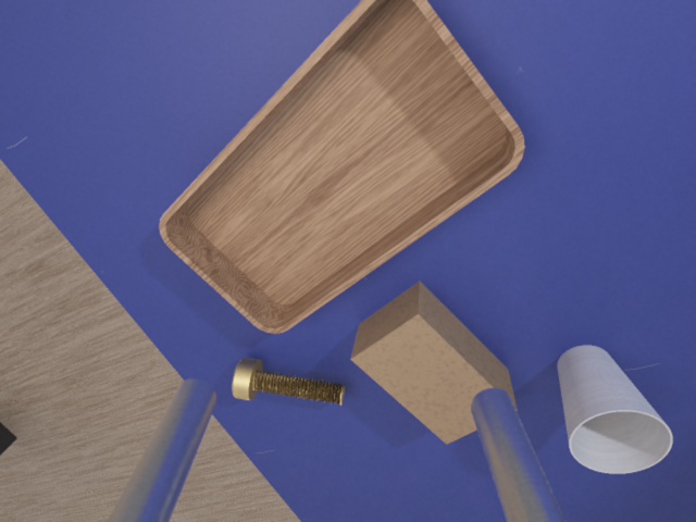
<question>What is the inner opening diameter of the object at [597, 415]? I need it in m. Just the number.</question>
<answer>0.060</answer>
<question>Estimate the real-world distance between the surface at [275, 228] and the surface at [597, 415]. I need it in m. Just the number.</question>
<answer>0.263</answer>
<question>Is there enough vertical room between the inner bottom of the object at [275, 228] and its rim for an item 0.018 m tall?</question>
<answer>Yes.</answer>
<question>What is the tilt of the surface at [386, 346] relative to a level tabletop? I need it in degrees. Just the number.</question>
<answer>0</answer>
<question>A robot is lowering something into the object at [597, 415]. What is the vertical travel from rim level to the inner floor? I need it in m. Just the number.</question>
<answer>0.075</answer>
